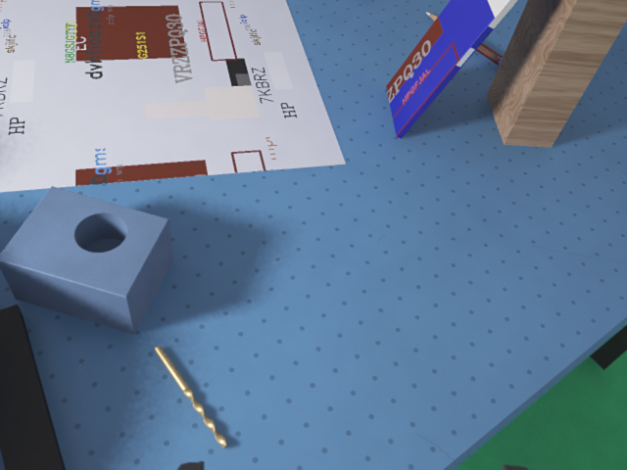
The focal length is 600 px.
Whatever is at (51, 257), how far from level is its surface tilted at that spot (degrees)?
0°

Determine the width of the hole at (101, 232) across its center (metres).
0.02 m

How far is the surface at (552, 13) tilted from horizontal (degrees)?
90°

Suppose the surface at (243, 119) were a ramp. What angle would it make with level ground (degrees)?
0°

